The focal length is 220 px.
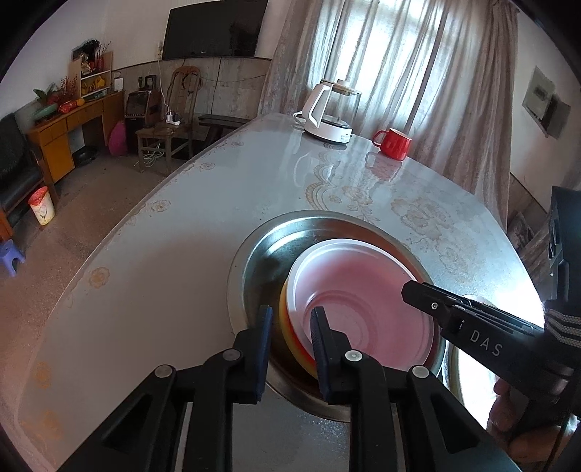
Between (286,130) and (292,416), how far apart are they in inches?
23.69

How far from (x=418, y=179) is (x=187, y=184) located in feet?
1.926

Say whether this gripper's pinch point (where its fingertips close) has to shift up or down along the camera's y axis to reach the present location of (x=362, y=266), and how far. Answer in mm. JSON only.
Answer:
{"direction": "up", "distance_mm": 24}

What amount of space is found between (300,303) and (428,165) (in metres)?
1.860

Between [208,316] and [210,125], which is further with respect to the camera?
[210,125]

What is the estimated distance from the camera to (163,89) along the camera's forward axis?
4.785 feet

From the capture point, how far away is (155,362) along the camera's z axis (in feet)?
0.428

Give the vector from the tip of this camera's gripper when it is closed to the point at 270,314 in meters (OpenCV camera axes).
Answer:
(-0.009, -0.004, -0.019)

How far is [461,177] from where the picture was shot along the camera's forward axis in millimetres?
1286

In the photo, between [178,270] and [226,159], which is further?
[226,159]

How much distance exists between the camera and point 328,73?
1251 millimetres

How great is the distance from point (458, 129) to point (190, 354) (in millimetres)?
2010

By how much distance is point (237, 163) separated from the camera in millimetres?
348

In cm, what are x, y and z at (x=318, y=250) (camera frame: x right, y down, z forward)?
(2.1, -0.2, 16.1)

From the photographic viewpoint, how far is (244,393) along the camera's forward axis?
0.063m

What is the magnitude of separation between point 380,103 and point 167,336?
185.9 cm

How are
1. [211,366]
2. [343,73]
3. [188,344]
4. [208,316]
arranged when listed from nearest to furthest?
[211,366]
[188,344]
[208,316]
[343,73]

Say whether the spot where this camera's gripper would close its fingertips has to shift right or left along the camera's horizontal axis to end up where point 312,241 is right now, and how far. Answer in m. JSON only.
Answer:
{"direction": "right", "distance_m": 0.021}

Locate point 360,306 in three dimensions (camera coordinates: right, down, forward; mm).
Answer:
(63, 47, 186)

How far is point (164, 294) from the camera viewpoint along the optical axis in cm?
17.0

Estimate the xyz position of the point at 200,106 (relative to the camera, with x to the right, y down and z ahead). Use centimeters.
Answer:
(-81.5, -136.4, 162.3)

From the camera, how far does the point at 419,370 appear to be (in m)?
0.064

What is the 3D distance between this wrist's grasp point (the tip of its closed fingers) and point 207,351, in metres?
0.074

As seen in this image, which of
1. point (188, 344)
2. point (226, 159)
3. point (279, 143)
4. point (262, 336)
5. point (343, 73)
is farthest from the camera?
point (343, 73)

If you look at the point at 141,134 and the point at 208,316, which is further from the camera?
the point at 141,134

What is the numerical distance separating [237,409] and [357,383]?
0.105 m

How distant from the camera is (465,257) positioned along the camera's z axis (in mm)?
324
